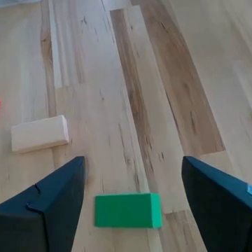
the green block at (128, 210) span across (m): 0.030
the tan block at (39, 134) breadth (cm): 3.3
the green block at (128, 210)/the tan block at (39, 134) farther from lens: tan block
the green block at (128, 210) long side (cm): 6.6
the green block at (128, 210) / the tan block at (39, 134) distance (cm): 12.4
